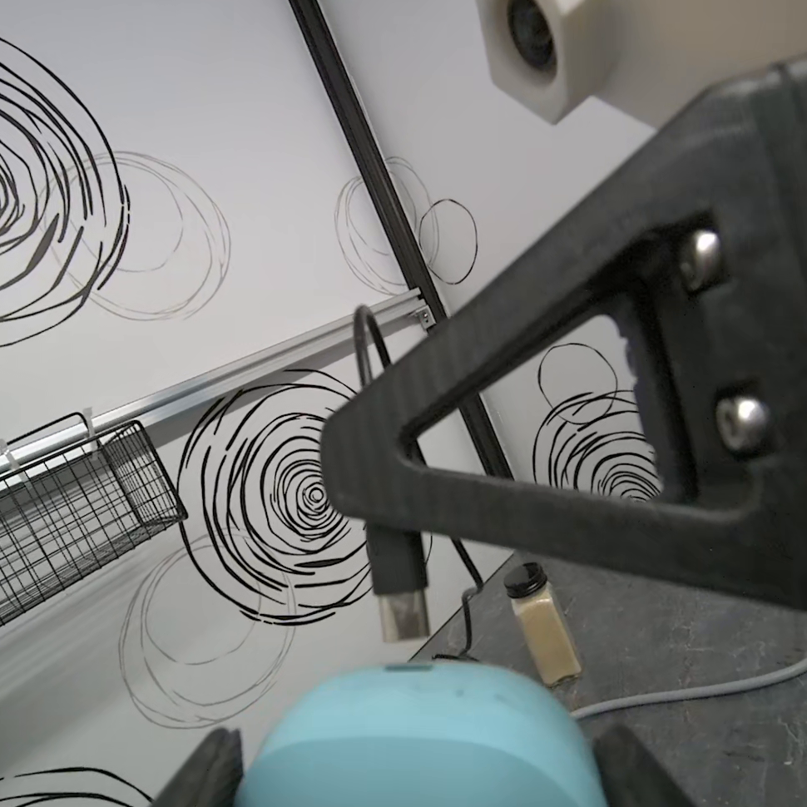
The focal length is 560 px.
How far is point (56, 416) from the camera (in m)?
0.577
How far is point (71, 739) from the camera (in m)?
0.548
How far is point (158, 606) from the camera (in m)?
0.615
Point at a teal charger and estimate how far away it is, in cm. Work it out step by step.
Position in the image: (423, 792)
Edge pixels: (240, 788), (601, 788)
Size in the image = 601 − 240 = 361 px
Real size ≈ 5.0 cm
Depth = focal length × real size ÷ size in the image = 560 × 5.0 ÷ 361 = 7.8 cm
